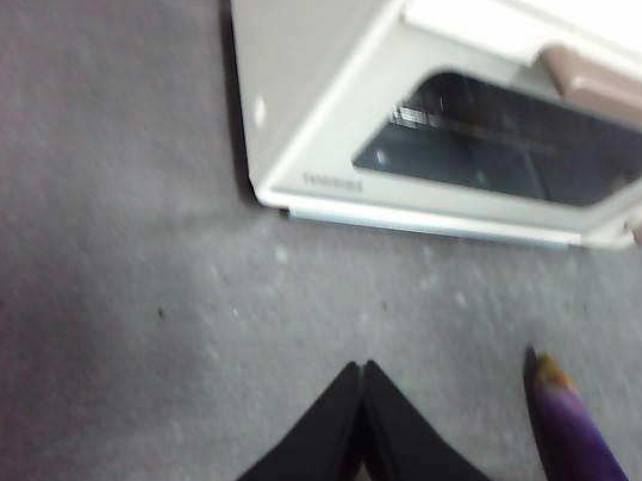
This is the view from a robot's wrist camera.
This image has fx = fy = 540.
With the gripper as reference, the beige handle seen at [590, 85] sits to the right.
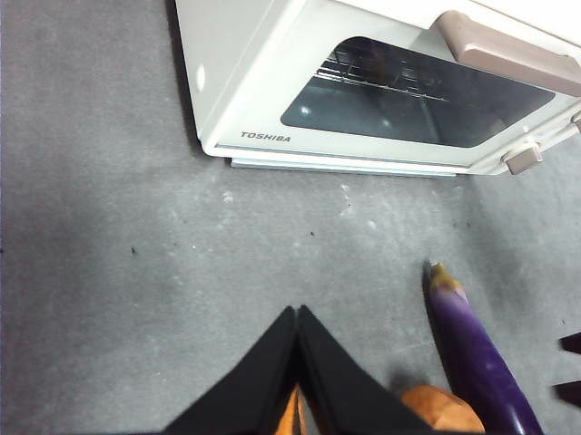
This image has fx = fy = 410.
With the gripper as reference, the eggplant sits to the right.
